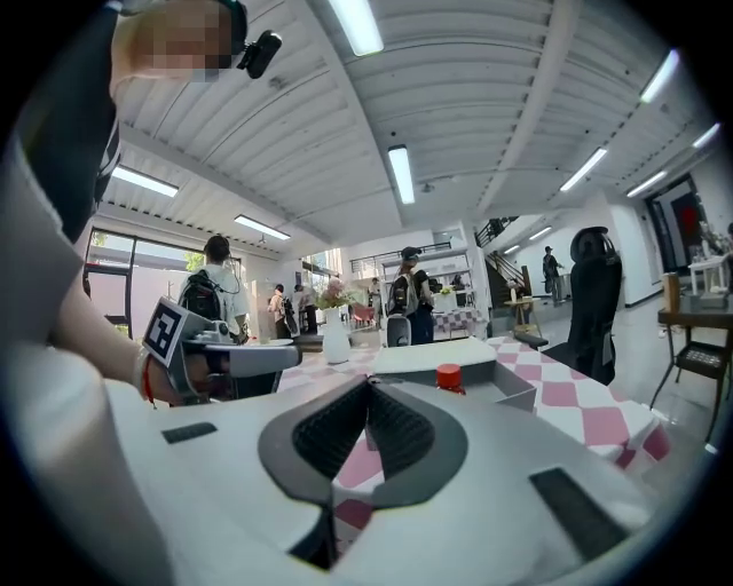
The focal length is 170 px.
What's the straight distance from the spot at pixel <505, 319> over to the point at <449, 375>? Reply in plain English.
The actual distance between the spot at pixel <505, 319> and the point at <449, 375> is close to 14.4 ft.

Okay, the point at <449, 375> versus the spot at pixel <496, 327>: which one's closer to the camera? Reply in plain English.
Between the point at <449, 375> and the spot at pixel <496, 327>, the lens is nearest to the point at <449, 375>.

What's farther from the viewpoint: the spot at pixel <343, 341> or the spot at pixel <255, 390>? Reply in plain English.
Of the spot at pixel <343, 341> and the spot at pixel <255, 390>, the camera is farther from the spot at pixel <343, 341>.

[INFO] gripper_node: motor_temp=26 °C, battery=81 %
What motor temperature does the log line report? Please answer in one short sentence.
The reported motor temperature is 26 °C.

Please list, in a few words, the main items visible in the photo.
Gripper, checked tablecloth, vase, grey box, office chair, people

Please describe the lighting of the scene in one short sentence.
The room is brightly lit by ceiling lights and daylight from the windows.

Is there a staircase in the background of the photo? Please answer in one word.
Yes

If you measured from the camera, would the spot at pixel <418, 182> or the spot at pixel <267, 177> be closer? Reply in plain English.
Comparing the spot at pixel <418, 182> with the spot at pixel <267, 177>, the nearer to the camera is the spot at pixel <267, 177>.

